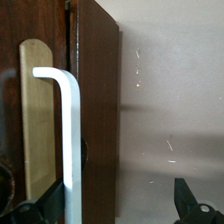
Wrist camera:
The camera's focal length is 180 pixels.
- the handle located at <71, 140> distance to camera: 5.0 inches
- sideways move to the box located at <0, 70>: 2.8 inches left
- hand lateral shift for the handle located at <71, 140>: 1.3 inches left
